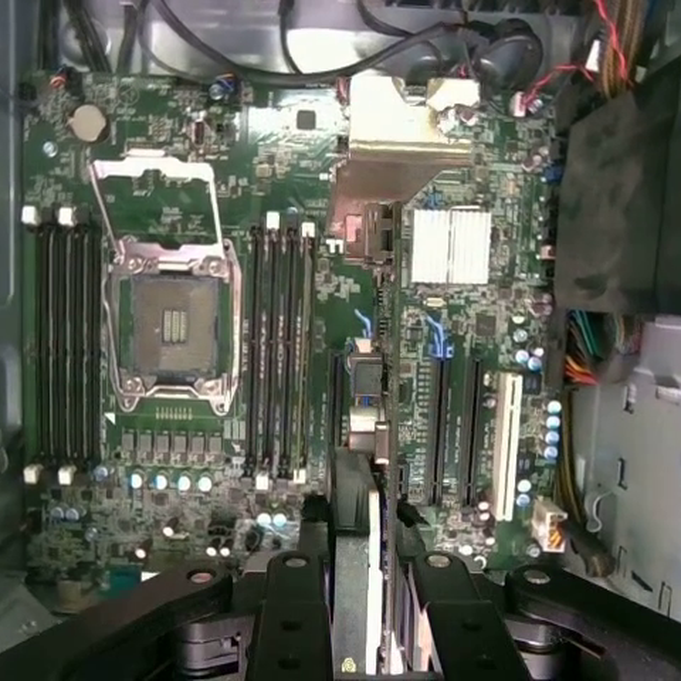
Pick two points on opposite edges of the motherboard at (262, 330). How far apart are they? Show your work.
True span ~ 30.7 cm
Edge pixels: (25, 333), (546, 328)
Apparent span = sqrt((546 - 25)**2 + (333 - 328)**2) = 521 px
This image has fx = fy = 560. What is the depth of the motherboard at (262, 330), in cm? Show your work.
Depth = focal length * true span / apparent span = 560 * 30.7 / 521 = 33.0 cm
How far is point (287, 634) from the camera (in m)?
0.079
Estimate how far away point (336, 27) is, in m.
0.329
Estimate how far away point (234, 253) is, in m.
0.323
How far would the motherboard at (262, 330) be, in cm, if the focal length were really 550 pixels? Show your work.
Depth = focal length * true span / apparent span = 550 * 30.7 / 521 = 32.4 cm
